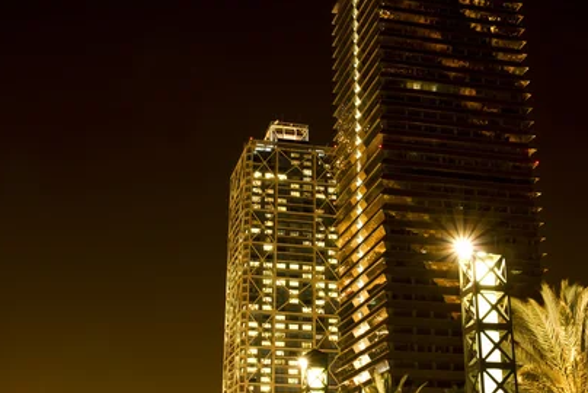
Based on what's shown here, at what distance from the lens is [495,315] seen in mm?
21860

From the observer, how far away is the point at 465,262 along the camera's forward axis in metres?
22.4

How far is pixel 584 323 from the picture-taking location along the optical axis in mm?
38498

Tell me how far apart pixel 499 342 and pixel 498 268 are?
173 centimetres

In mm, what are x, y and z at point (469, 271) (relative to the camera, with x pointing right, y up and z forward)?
(4050, -1730, 22131)

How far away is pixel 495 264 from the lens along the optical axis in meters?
22.0

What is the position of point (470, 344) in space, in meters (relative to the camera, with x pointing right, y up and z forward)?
(4.01, -3.35, 21.82)

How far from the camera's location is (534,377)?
127 feet

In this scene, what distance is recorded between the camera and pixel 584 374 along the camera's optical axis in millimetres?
35382

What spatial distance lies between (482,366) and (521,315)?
15.0 meters

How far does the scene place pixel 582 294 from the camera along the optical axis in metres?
35.3

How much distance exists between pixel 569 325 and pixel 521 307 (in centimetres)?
195

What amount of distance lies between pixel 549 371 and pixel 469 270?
15.2 metres

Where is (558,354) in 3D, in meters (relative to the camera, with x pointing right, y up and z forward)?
(9.71, -5.80, 35.28)

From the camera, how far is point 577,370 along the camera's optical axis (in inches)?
1392

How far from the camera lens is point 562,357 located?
35843 mm
